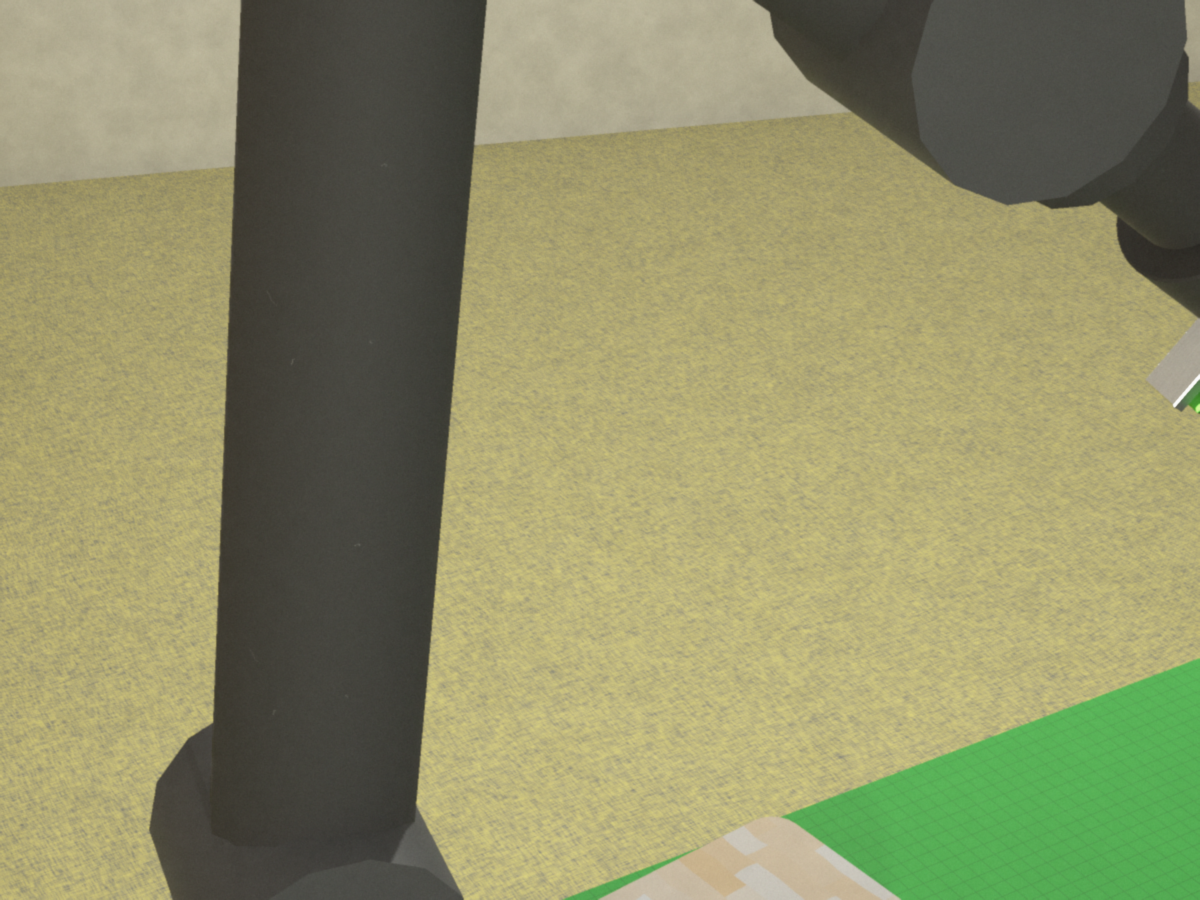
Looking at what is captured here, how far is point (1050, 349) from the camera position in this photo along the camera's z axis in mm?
3301

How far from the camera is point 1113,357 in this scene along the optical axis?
10.762 feet

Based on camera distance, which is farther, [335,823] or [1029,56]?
[335,823]

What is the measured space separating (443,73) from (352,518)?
140 millimetres

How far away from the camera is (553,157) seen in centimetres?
396.0

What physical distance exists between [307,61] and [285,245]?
56mm

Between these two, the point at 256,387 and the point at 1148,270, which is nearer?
the point at 256,387

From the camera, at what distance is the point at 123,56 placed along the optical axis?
12.328 feet

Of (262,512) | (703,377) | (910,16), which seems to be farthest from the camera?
(703,377)

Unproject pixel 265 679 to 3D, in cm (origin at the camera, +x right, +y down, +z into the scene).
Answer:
(-10.6, 7.3, 71.2)

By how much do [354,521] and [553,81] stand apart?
3.379 meters

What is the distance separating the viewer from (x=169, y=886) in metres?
0.781

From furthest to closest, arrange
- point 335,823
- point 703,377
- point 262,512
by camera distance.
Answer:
point 703,377, point 335,823, point 262,512

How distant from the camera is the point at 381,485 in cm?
68.2

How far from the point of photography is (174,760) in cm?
80.0

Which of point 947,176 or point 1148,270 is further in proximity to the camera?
point 1148,270

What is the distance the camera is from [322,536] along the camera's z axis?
2.247 ft

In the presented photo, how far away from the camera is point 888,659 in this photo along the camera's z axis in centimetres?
257.3

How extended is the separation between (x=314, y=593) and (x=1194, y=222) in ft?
1.035

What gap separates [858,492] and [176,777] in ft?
7.146

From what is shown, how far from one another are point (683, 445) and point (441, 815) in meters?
0.856

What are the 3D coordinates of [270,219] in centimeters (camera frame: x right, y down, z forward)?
(-9.5, -6.6, 64.6)

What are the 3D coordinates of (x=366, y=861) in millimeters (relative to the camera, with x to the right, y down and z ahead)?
(-75, 133, 726)
